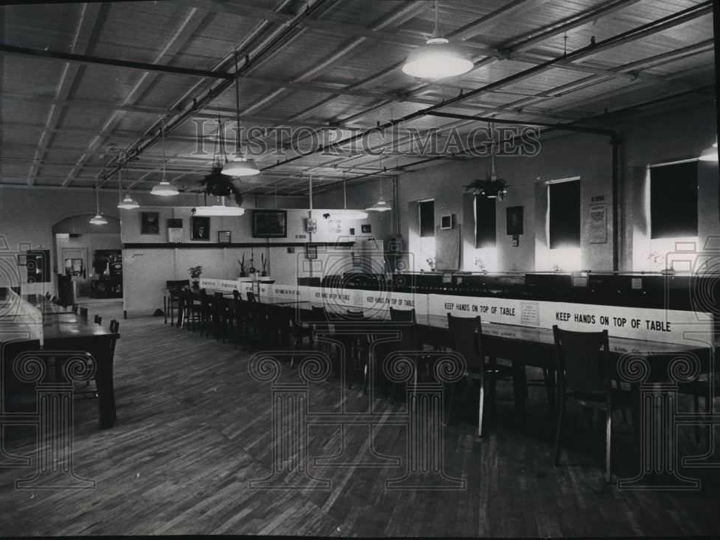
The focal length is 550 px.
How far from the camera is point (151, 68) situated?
591cm

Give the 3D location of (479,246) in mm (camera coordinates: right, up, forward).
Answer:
(2681, 526, 12327)

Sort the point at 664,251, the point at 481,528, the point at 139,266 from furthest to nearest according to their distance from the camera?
the point at 139,266 > the point at 664,251 > the point at 481,528

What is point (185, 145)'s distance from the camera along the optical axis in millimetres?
10677

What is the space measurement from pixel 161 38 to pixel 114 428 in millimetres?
3732

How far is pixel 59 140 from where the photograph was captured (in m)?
10.0

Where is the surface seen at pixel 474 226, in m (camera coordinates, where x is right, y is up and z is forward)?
(2.58, 0.98, 12.40)

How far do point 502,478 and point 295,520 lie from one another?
1.36 metres

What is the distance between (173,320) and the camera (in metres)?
12.4

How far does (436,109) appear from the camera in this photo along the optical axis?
8.57 meters

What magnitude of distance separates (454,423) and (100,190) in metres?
14.3

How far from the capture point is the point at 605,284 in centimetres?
780

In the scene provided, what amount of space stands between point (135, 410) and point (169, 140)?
624 centimetres

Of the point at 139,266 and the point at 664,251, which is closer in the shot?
the point at 664,251

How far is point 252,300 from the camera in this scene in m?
8.08

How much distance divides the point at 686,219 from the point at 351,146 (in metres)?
6.10

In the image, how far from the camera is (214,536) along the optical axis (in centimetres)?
286

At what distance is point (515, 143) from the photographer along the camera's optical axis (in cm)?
1109

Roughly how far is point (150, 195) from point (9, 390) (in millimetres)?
12887

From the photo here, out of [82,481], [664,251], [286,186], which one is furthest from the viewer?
[286,186]

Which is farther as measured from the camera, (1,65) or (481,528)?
(1,65)

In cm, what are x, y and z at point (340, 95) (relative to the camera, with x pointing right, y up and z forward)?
(-28, 245, 771)

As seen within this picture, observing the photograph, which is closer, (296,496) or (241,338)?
(296,496)
